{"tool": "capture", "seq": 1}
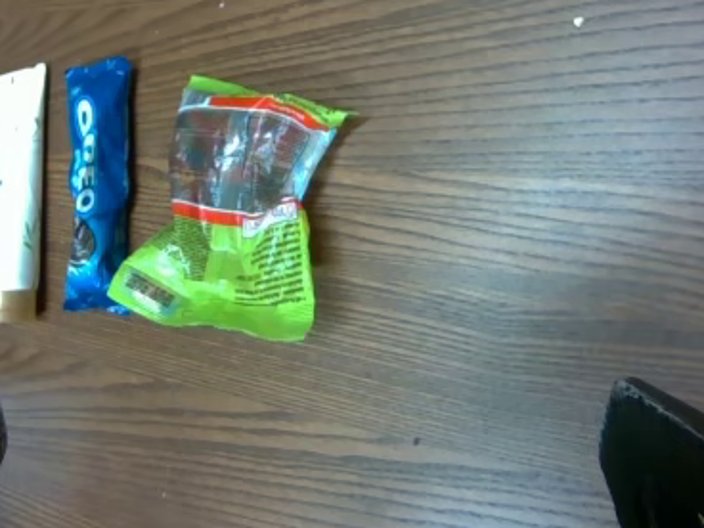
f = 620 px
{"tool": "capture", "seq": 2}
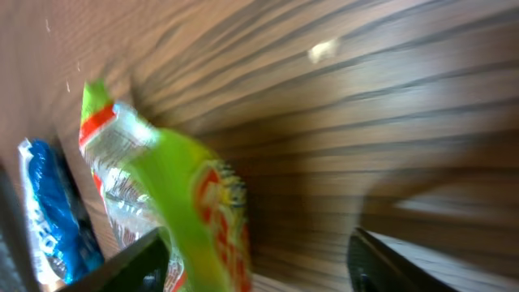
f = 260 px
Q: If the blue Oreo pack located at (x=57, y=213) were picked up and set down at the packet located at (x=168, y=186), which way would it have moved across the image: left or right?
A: right
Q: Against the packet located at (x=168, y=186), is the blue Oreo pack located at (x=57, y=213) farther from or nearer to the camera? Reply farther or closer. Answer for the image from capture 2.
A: farther
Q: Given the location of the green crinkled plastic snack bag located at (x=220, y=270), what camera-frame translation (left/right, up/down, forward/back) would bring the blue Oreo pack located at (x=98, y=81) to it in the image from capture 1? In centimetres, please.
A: right: 10.3 centimetres, down: 13.2 centimetres, back: 8.0 centimetres
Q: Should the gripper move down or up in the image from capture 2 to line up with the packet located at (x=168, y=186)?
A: up
